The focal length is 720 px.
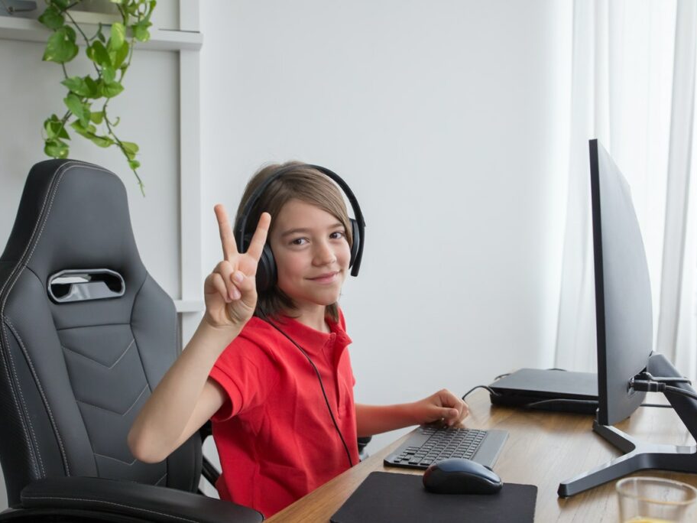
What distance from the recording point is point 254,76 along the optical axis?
227 cm

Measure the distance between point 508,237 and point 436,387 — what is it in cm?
59

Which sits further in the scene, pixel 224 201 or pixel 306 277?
pixel 224 201

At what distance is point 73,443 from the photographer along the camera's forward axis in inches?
43.7

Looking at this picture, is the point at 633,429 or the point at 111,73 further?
the point at 111,73

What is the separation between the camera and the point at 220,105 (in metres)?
2.23

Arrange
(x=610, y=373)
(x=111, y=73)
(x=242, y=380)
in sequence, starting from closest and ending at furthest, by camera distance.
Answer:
(x=610, y=373)
(x=242, y=380)
(x=111, y=73)

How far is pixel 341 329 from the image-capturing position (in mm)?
1320

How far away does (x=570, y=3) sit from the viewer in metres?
2.55

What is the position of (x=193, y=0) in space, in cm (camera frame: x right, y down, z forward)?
(-45, -77, 211)

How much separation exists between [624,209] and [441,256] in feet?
4.98

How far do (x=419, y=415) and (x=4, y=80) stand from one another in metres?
1.51

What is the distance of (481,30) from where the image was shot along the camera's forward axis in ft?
8.25

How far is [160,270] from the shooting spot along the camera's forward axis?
2.15 m

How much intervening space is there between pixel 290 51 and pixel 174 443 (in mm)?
1676

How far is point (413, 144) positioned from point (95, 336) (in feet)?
4.86

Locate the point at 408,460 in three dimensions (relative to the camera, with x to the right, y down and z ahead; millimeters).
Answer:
(84, 280, 1011)

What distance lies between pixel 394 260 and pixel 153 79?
97cm

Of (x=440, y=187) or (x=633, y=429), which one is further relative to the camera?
(x=440, y=187)

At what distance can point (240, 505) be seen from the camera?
89 cm

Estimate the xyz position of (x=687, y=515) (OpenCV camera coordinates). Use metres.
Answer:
(0.30, 0.22, 0.63)

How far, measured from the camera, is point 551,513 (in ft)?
2.68

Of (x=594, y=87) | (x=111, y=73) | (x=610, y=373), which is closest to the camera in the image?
(x=610, y=373)
